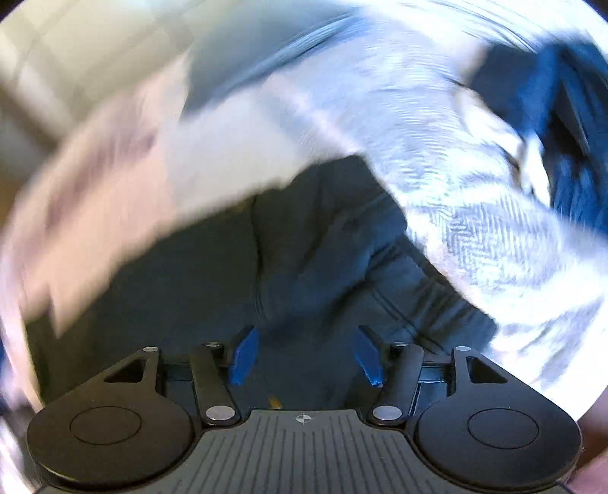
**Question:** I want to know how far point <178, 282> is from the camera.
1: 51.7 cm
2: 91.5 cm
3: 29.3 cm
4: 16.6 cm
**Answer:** 3: 29.3 cm

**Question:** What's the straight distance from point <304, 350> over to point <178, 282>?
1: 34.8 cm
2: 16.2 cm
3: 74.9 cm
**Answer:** 2: 16.2 cm

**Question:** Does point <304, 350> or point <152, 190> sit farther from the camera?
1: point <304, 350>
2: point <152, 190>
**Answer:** 2: point <152, 190>

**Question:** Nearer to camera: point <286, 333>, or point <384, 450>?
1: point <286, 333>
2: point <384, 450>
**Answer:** 2: point <384, 450>

